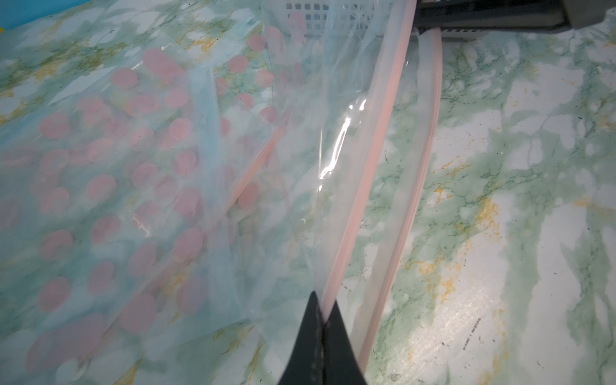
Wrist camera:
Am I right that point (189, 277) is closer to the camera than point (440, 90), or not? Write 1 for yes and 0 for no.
1
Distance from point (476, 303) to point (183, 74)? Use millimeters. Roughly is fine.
391
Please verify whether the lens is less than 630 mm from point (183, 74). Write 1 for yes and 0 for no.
1
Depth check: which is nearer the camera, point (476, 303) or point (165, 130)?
point (476, 303)
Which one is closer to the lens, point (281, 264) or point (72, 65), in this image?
point (281, 264)
